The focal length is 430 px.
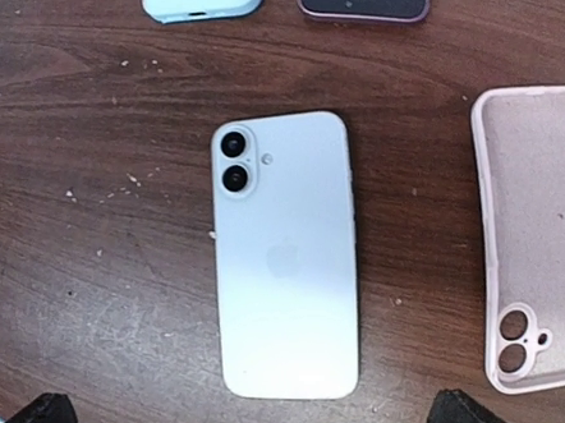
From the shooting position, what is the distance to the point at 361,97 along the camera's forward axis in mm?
219

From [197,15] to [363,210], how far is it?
0.146m

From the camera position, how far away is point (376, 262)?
0.701 feet

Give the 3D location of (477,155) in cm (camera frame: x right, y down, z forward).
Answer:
(9.7, -2.7, 20.1)

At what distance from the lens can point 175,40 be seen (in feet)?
0.794

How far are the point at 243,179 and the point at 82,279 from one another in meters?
0.122

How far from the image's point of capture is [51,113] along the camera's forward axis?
0.258 m

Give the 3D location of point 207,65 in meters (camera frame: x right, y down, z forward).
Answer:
(-0.042, -0.084, 0.237)

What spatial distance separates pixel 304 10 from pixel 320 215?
10.9cm

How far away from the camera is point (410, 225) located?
0.693ft

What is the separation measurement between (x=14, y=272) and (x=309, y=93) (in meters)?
0.228

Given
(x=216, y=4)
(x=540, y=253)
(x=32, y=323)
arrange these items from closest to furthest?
(x=540, y=253)
(x=216, y=4)
(x=32, y=323)

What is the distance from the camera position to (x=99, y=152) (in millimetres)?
248

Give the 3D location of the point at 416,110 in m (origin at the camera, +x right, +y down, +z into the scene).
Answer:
(0.070, -0.051, 0.213)

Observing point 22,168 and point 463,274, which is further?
point 22,168

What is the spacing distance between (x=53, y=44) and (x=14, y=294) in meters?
0.181

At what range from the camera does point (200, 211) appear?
0.765ft

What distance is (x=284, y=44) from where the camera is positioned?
229 millimetres

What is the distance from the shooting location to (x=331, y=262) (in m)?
0.212

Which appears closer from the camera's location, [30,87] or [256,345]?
[256,345]

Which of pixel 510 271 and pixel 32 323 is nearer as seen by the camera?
pixel 510 271

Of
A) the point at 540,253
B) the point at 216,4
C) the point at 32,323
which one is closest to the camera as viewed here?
the point at 540,253

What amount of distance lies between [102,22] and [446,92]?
220 millimetres
